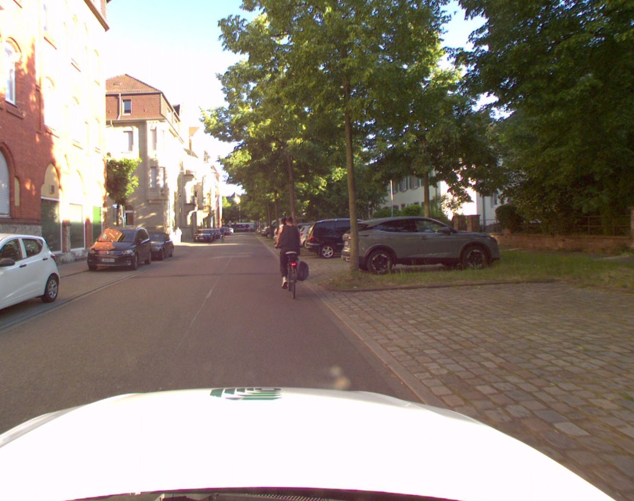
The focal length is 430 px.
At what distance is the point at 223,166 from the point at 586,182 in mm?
16158

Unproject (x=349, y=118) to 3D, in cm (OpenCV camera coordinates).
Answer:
(59, -270, 911)

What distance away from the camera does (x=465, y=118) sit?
20.3 m

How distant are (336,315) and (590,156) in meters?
8.33

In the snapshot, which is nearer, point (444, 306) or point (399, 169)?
point (444, 306)

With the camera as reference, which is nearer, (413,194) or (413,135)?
(413,135)

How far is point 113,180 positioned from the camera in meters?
27.4

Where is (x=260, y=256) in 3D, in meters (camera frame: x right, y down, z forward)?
(-3.04, 0.33, 21.89)

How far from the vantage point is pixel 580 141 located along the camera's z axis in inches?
404

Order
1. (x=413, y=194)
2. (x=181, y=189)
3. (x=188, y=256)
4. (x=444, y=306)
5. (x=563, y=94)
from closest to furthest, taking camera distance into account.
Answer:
1. (x=444, y=306)
2. (x=563, y=94)
3. (x=188, y=256)
4. (x=413, y=194)
5. (x=181, y=189)

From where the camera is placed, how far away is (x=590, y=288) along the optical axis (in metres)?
9.36

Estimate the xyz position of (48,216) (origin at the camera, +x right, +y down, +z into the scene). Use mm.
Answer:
(-38161, -4554, 55520)

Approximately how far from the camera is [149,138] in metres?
38.5

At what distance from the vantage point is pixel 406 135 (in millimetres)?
20341

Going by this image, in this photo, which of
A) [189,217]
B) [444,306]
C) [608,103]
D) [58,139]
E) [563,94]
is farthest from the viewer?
[189,217]

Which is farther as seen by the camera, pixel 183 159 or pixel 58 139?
pixel 183 159

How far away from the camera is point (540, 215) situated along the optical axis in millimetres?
19635

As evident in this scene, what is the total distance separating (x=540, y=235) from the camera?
780 inches

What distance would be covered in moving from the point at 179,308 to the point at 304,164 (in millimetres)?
15839

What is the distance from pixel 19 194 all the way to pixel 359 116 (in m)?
11.8

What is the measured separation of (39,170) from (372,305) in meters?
14.0

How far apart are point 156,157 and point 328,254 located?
25.8 meters

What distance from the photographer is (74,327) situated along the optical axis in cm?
632
